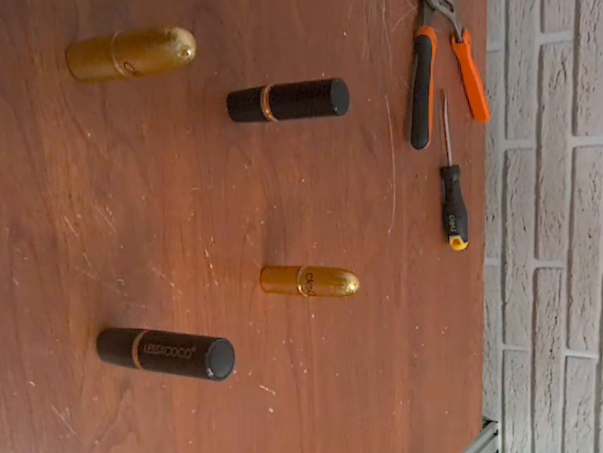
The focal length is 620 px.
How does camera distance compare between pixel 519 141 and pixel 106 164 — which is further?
pixel 519 141

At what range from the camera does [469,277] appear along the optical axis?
73.7 cm

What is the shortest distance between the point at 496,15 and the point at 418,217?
0.332 metres

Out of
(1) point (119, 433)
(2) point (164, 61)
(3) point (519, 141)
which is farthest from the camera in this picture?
(3) point (519, 141)

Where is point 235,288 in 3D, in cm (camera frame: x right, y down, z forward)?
(-4.0, 4.2, 42.8)

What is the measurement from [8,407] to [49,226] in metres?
0.082

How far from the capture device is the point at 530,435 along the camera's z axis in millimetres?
802

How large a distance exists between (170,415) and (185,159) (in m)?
0.144

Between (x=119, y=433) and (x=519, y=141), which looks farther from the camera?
(x=519, y=141)

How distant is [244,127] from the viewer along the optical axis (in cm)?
43.9

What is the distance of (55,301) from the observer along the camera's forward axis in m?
0.332

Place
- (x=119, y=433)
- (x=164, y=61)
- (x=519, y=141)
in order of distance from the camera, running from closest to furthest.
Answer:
1. (x=164, y=61)
2. (x=119, y=433)
3. (x=519, y=141)

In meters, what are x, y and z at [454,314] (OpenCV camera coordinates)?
(0.183, 0.098, 0.706)

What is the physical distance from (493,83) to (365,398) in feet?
1.509

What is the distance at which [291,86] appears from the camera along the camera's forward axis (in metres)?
0.402

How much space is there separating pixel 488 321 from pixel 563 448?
0.647ft

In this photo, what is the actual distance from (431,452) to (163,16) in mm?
490

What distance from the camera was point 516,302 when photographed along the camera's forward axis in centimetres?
80.8

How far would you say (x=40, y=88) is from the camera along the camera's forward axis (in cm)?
33.2

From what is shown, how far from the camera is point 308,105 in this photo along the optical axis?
39.7 cm

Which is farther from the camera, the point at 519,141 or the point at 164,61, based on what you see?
the point at 519,141

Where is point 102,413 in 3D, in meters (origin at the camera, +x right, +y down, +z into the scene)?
(-0.103, 0.096, 0.349)

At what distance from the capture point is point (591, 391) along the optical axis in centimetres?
74.4
